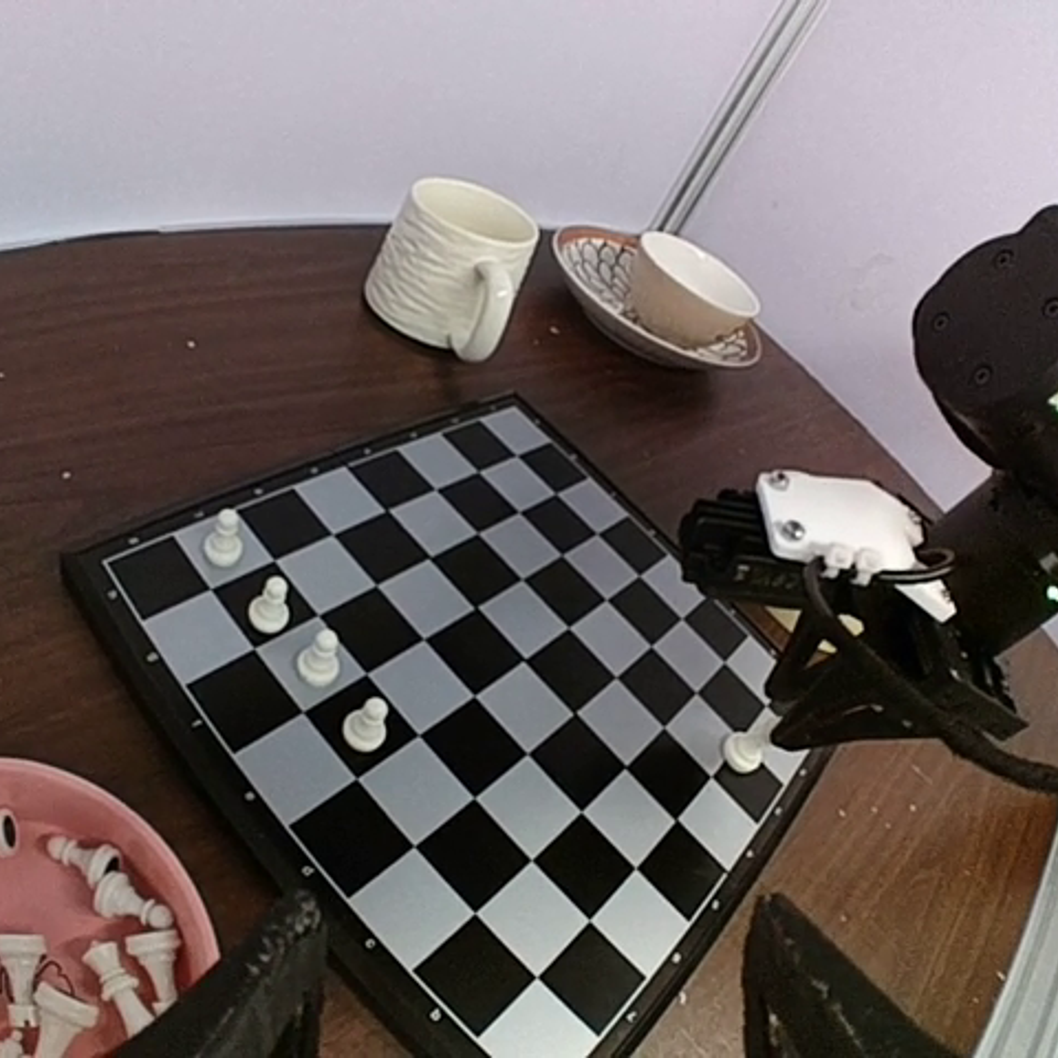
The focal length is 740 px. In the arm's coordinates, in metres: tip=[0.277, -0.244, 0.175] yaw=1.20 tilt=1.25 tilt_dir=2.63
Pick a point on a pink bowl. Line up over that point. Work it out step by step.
Pink bowl: at (5, 776)
Where the gripper would land: (339, 1046)
Offset right in the picture ≈ -0.120 m
Offset up in the picture ≈ 0.049 m
Picture right, in the arm's axes = (cos(yaw), sin(yaw)) = (cos(1.20), sin(1.20)) = (0.362, 0.932)
Picture up, in the arm's axes = (-sin(yaw), cos(yaw)) = (-0.932, 0.362)
Move = offset right × picture right + offset up × picture up = -0.120 × (0.362, 0.932) + 0.049 × (-0.932, 0.362) = (-0.089, -0.094) m
Target = tip + move = (0.277, -0.244) + (-0.089, -0.094) = (0.188, -0.338) m
Length of the move = √((-0.089)² + (-0.094)²) = 0.129 m
Lined up already (within 0.02 m)? 0.129 ≥ 0.02, so no
